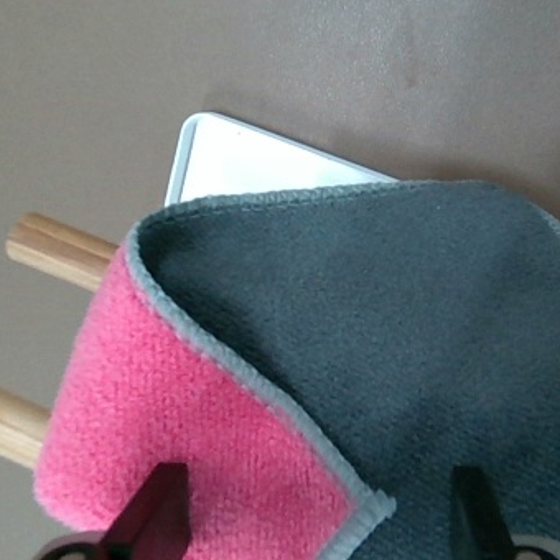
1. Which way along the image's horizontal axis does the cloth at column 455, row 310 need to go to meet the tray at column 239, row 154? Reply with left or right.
left
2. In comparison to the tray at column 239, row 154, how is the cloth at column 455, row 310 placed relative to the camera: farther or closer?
closer
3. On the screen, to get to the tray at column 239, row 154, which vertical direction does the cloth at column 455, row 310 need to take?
up
